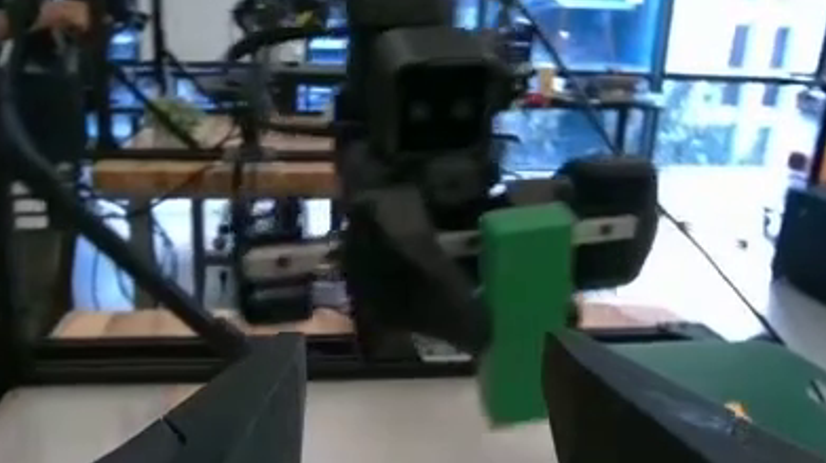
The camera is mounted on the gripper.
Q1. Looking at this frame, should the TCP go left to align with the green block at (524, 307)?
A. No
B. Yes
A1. A

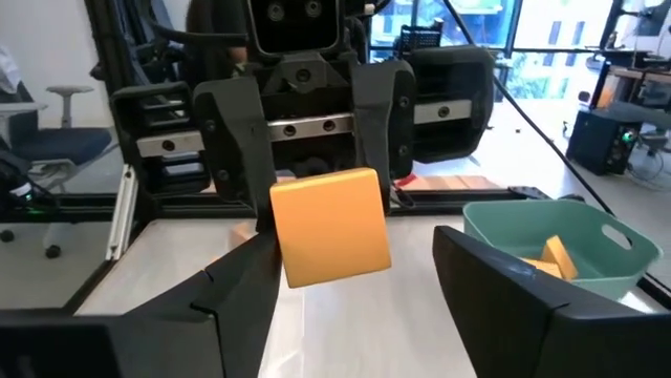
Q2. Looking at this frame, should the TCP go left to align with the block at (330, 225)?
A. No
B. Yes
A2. B

